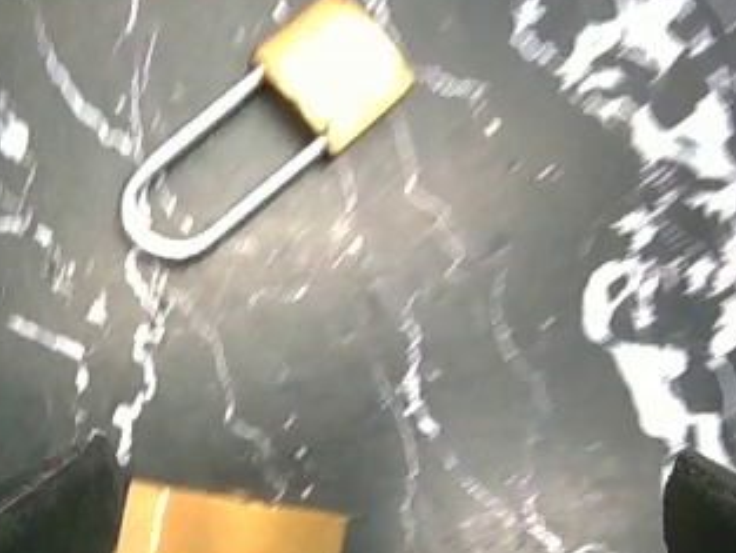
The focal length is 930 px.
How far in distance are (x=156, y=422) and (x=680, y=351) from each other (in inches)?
5.30

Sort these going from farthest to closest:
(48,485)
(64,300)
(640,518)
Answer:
(640,518) → (64,300) → (48,485)

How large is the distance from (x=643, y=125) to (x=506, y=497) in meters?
0.104

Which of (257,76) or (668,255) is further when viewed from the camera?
(668,255)

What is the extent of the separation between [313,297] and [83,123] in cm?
6.5

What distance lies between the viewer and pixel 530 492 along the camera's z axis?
8.86 inches

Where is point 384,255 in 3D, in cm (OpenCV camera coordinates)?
(0.4, -0.5, 22.5)

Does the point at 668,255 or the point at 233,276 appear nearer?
the point at 233,276

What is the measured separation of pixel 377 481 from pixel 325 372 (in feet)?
0.094

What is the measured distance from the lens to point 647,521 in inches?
9.10

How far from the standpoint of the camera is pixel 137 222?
0.677ft

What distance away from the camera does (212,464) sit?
0.209 m

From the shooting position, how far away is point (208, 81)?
22.1 cm

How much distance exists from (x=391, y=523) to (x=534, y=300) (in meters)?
0.066

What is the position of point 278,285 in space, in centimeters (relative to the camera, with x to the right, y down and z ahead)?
(-2.1, 0.3, 21.8)

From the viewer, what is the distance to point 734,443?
0.786ft

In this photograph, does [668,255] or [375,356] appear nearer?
[375,356]

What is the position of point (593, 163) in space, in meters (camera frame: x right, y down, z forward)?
(0.059, -0.029, 0.241)

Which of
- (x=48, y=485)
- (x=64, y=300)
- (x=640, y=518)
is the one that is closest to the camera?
(x=48, y=485)

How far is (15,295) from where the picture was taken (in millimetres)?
205

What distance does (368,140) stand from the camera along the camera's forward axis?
22.8 centimetres

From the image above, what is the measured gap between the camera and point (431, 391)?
223 mm
